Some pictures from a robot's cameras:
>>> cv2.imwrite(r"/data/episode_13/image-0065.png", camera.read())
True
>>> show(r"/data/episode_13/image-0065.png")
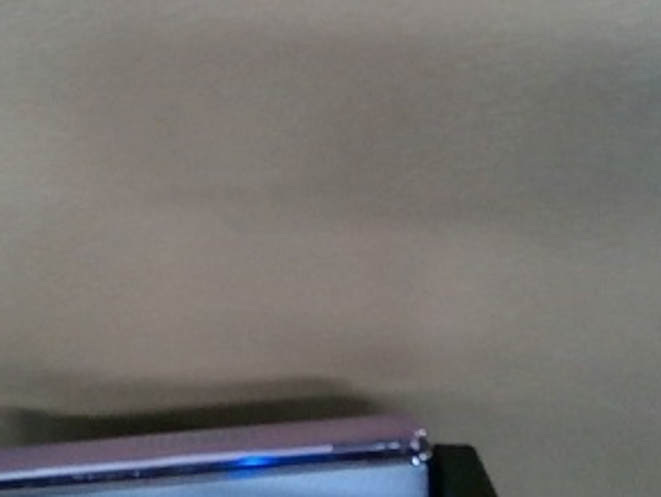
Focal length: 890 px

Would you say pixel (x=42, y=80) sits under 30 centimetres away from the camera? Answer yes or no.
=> yes
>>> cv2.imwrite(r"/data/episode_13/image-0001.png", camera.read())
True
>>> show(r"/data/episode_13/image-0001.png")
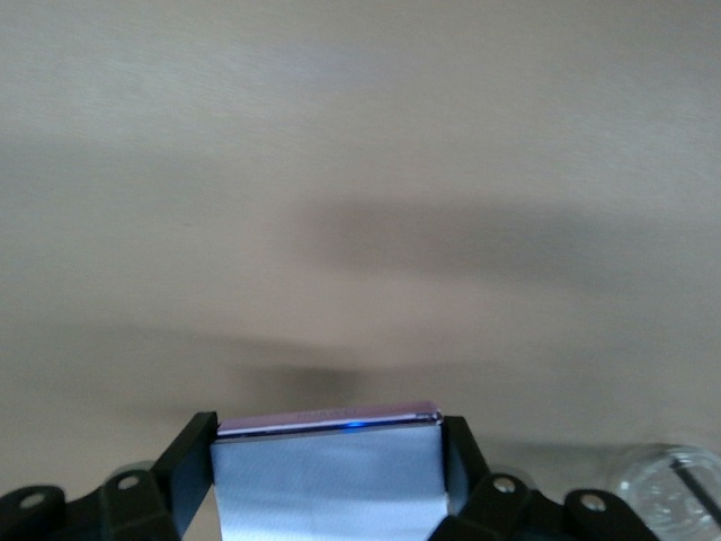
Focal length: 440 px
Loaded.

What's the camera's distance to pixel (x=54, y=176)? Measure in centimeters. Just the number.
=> 18.6
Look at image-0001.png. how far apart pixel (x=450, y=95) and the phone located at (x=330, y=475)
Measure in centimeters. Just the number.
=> 15.0
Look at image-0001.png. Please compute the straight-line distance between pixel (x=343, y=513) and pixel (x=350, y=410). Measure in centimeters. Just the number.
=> 3.1
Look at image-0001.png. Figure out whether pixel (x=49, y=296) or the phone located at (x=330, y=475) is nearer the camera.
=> phone located at (x=330, y=475)
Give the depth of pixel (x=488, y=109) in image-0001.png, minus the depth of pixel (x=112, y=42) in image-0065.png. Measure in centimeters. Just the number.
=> 3.7
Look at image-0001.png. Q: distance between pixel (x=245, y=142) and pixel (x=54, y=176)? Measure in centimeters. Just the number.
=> 8.4
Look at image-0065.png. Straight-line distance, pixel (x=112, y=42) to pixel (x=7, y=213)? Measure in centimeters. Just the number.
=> 3.5
